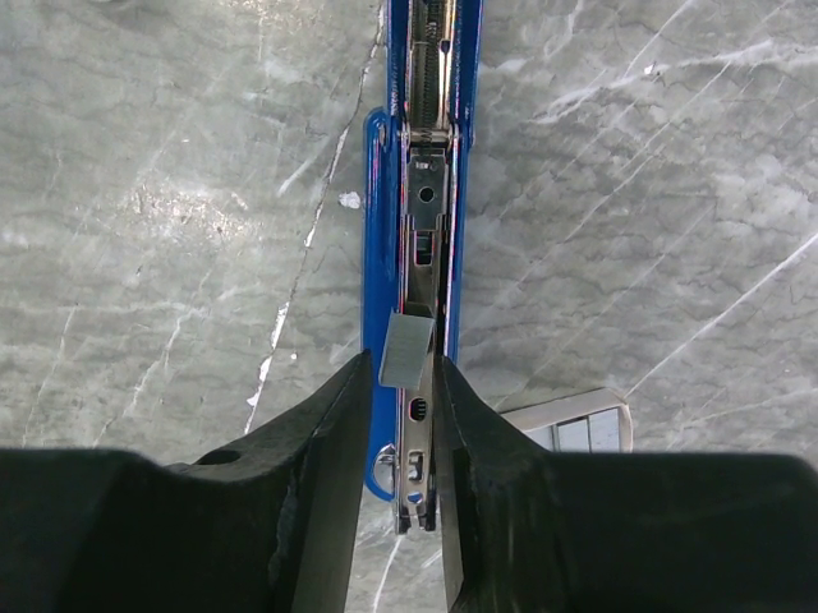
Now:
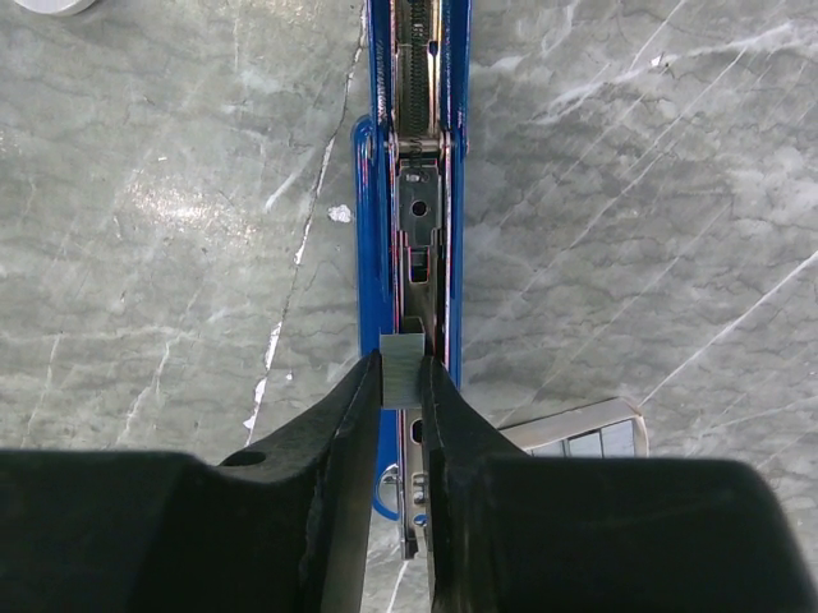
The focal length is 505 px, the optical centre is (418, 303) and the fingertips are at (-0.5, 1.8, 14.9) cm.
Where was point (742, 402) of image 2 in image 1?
[722, 397]
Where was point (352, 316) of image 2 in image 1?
[356, 299]
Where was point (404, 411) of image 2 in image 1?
[404, 390]
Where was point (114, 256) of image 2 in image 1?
[132, 232]
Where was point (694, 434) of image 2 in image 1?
[676, 427]
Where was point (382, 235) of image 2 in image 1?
[391, 219]
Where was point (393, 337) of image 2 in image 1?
[399, 315]
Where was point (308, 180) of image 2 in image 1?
[321, 167]
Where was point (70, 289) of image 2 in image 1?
[89, 262]
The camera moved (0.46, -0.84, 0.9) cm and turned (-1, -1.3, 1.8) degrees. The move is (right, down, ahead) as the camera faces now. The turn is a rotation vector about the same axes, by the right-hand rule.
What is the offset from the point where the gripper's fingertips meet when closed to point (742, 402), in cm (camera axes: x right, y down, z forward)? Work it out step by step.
Match in image 1: (722, 397)
Lens distortion: small
With the camera's turn undone = (722, 397) rotated by (1, 1.3, -1.8) degrees = (740, 379)
Shift in y = 379 - 402 = -23 px
Pixels from centre = 379 - 303 = 76 px
Depth = (focal length × move down - pixels from centre × move ahead) / shift = (505 × (-0.84) - 76 × 0.9) / (-23) = (-424.2 - 68.4) / (-23) = -492.6 / (-23) = 21.4 cm
Right of the camera ≈ 13.9 cm
Down from the camera ≈ 4.3 cm
Offset = (right, down, depth) - fingertips = (13.9, 4.3, 21.4) - (-0.5, 1.8, 14.9) = (14.4, 2.5, 6.5) cm
Between the fingers? no
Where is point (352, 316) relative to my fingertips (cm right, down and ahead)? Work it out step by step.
Match in image 1: (356, 299)
Lens distortion: small
With the camera's turn undone = (356, 299) rotated by (1, 1.3, -1.8) degrees = (367, 292)
Shift in y = 292 - 316 = -24 px
Pixels from centre = 292 - 303 = -11 px
Depth = (focal length × move down - pixels from centre × move ahead) / shift = (505 × (-0.84) - (-11) × 0.9) / (-24) = (-424.2 - (-9.9)) / (-24) = -414.3 / (-24) = 17.3 cm
Right of the camera = (x - centre x) × depth / focal length = (352 - 418) × 17.3 / 505 = -2.3 cm
Down from the camera = (y - centre y) × depth / focal length = (316 - 303) × 17.3 / 505 = 0.4 cm
Offset = (right, down, depth) - fingertips = (-2.3, 0.4, 17.3) - (-0.5, 1.8, 14.9) = (-1.8, -1.4, 2.4) cm
Between the fingers? no
